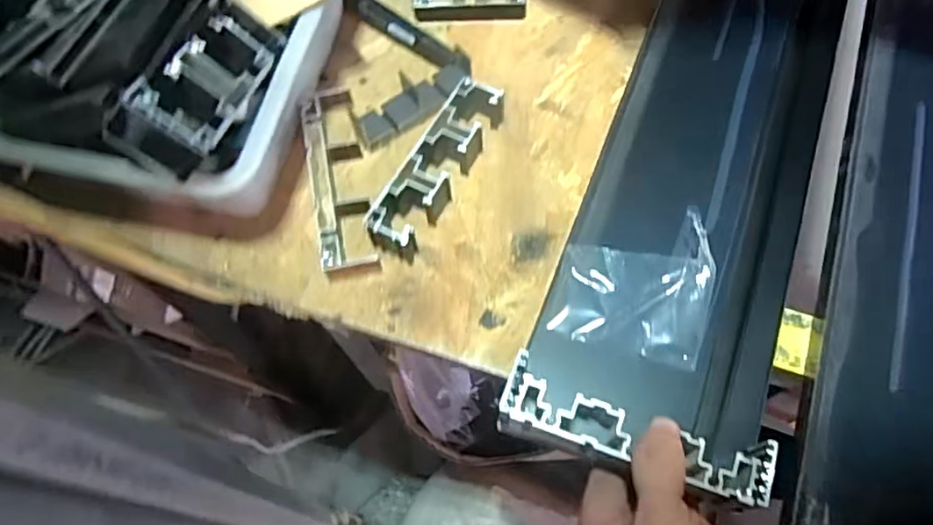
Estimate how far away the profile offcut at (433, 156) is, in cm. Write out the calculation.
Edges: (488, 86), (380, 250)
Real size ≈ 13.5 cm
Size in pixels = √((488 - 380)² + (250 - 86)²) = 196 px
Focal length ≈ 620 px
Distance = focal length × real size / size in pixels = 620 × 13.5 / 196 = 42.7 cm
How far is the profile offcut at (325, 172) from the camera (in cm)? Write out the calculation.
Edges: (323, 90), (353, 273)
Real size ≈ 12.8 cm
Size in pixels = √((353 - 323)² + (273 - 90)²) = 185 px
Distance = focal length × real size / size in pixels = 620 × 12.8 / 185 = 42.9 cm
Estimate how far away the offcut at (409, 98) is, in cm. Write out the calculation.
Edges: (360, 143), (469, 62)
Real size ≈ 10.1 cm
Size in pixels = √((469 - 360)² + (143 - 62)²) = 136 px
Distance = focal length × real size / size in pixels = 620 × 10.1 / 136 = 46.0 cm
